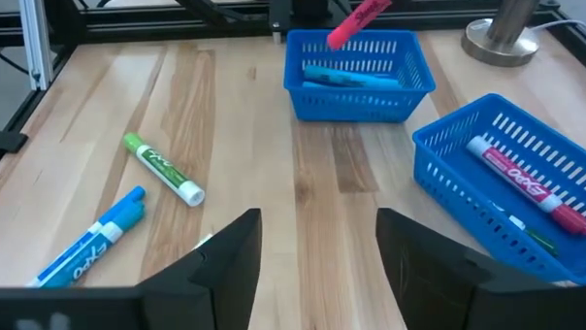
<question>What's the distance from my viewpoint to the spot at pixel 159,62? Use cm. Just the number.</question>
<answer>44.3</answer>
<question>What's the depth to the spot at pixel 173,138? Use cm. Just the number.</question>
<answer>35.3</answer>
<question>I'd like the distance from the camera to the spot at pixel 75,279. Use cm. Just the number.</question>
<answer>24.9</answer>
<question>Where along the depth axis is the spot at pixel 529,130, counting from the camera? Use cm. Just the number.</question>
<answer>29.1</answer>
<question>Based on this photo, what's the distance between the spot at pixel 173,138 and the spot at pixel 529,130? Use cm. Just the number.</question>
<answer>35.9</answer>
